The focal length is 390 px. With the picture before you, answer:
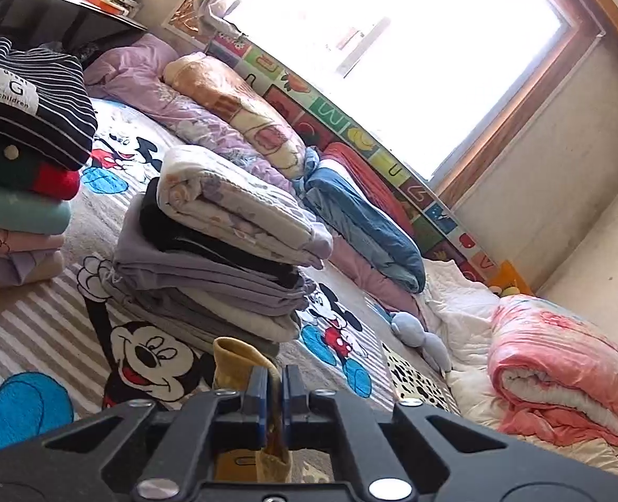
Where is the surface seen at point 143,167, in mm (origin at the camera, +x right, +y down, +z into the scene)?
(-361, -190, 802)

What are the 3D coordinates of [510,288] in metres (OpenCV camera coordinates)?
(1.037, 0.174, 1.823)

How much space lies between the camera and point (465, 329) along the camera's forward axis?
4.403ft

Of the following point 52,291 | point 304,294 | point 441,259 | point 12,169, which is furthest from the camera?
point 441,259

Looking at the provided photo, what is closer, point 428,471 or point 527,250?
point 428,471

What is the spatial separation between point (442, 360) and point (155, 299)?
983mm

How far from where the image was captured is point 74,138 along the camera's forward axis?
289 mm

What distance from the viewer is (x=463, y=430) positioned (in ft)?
0.248

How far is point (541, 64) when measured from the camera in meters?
1.579

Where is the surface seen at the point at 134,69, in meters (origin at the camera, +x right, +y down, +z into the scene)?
(-0.595, -0.653, 1.182)

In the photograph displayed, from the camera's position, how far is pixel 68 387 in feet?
0.965

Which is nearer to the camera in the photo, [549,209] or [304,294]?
[304,294]

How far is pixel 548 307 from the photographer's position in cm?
118.3

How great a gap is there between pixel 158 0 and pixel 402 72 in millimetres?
1191

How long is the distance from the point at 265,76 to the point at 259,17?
0.985 ft

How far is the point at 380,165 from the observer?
1687 millimetres

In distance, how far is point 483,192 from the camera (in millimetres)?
1764

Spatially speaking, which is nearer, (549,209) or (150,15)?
(150,15)

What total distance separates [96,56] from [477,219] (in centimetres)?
187.0

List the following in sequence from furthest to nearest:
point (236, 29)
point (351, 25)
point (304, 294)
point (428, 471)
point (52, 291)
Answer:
point (351, 25) > point (236, 29) > point (304, 294) > point (52, 291) > point (428, 471)

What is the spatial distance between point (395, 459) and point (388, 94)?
1879 millimetres

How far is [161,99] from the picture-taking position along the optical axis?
1168 mm

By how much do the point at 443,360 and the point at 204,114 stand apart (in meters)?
1.102
